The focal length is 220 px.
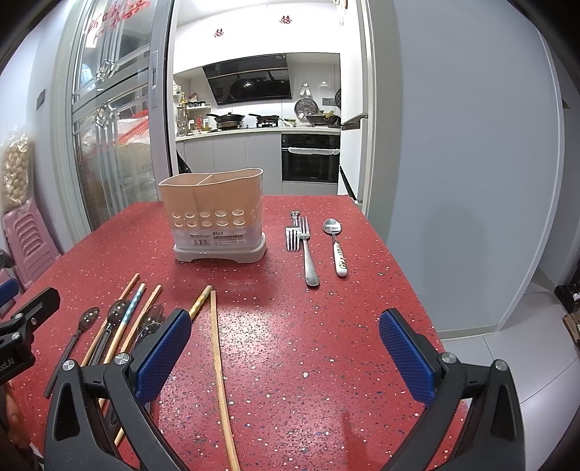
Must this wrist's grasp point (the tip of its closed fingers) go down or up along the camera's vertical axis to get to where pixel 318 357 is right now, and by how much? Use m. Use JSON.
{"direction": "down", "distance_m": 0.068}

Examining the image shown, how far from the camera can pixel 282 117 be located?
2139 millimetres

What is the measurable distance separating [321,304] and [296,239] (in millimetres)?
158

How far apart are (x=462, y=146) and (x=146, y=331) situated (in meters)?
0.725

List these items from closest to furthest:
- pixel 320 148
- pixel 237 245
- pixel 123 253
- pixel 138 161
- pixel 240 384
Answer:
pixel 240 384, pixel 237 245, pixel 123 253, pixel 138 161, pixel 320 148

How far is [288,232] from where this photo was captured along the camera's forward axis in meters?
0.391

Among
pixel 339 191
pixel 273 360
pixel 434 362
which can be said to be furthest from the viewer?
pixel 339 191

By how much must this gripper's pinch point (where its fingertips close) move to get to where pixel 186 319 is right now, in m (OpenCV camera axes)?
(-0.051, 0.001, -0.026)

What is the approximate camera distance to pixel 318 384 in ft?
0.549

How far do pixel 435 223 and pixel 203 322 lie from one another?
600 mm

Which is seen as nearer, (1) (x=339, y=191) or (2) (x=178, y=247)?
(2) (x=178, y=247)

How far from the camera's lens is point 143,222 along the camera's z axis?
51.1 cm

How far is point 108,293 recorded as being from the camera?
0.859ft

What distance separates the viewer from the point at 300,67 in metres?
1.803

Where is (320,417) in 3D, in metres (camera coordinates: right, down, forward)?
(0.029, 0.135, 0.139)

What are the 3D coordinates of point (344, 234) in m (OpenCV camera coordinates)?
(0.117, -0.026, 0.419)

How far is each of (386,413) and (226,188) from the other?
0.306 metres

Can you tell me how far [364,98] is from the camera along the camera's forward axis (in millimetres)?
513

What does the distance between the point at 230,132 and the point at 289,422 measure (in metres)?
2.155

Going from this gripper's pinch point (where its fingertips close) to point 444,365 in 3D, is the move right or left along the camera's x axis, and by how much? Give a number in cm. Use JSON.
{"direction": "right", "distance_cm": 5.8}

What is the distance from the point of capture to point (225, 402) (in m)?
0.149

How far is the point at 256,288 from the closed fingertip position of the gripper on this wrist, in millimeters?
163

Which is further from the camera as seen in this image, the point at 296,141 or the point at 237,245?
the point at 296,141

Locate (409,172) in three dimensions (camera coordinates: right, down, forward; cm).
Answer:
(30.8, -18.5, 46.5)

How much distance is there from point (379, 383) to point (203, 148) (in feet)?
7.530

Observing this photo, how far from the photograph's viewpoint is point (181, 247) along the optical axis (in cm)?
33.3

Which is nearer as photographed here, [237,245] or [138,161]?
[237,245]
